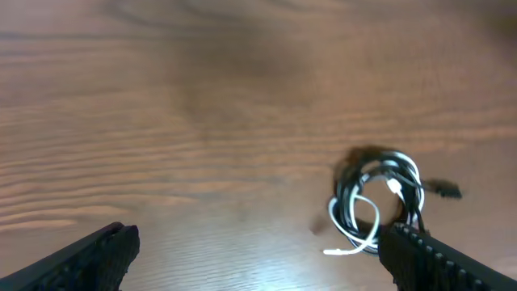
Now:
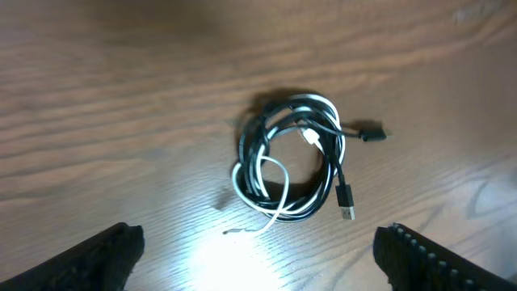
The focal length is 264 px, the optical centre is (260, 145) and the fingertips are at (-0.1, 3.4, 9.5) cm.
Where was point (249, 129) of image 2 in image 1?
[346, 174]
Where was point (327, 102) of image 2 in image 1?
[409, 160]
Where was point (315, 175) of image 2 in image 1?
[396, 219]
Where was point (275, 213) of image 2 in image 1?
[364, 243]
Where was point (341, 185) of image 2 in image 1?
[420, 229]
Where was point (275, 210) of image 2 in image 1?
[364, 240]
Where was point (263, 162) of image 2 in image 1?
[356, 200]
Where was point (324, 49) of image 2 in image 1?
[407, 120]
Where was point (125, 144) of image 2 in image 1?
[256, 171]
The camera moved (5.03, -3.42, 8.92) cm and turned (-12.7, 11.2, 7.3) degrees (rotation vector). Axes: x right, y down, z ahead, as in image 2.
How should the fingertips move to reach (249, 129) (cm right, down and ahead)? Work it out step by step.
Match in image 1: (346, 174)
Lens distortion: small
Without the rotation = (346, 174) rotated by (12.7, -11.2, -7.3) degrees = (291, 108)
Disparity in x = 291 - 249 = 42 px
Pixels from centre = 291 - 260 = 31 px
Depth = (focal length * move right - pixels from centre * move ahead) / disparity = (264 * 5.03 - 31 * 8.92) / 42 = (1327.92 - 276.52) / 42 = 1051.4 / 42 = 25.0 cm
Right of the camera = (x - centre x) * depth / focal length = (249 - 260) * 25.0 / 264 = -1.0 cm
Down from the camera = (y - centre y) * depth / focal length = (129 - 145) * 25.0 / 264 = -1.5 cm
Offset = (right, down, depth) - fingertips = (-1.0, -1.5, 25.0) - (-0.1, 3.4, 9.5) = (-0.9, -4.9, 15.5) cm
Between the fingers? no
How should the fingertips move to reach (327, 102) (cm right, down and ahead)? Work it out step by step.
Match in image 1: (409, 160)
Lens distortion: small, but the shift is too small to rely on once the turn is undone
Depth: about 26.6 cm
Right of the camera = (x - centre x) * depth / focal length = (327 - 260) * 26.6 / 264 = 6.8 cm
Down from the camera = (y - centre y) * depth / focal length = (102 - 145) * 26.6 / 264 = -4.3 cm
Offset = (right, down, depth) - fingertips = (6.8, -4.3, 26.6) - (-0.1, 3.4, 9.5) = (6.9, -7.7, 17.1) cm
Between the fingers? no
